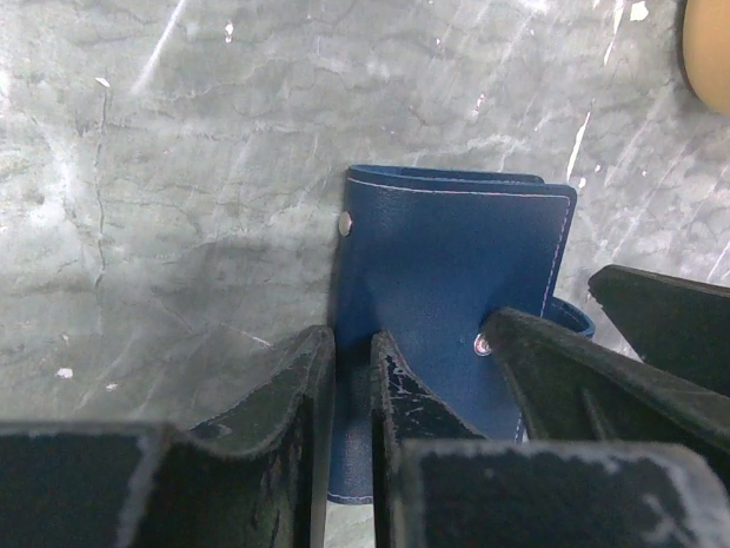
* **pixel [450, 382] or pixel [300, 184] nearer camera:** pixel [300, 184]
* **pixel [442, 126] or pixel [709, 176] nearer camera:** pixel [442, 126]
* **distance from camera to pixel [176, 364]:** 136 mm
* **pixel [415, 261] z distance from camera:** 142 mm
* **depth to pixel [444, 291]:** 149 mm
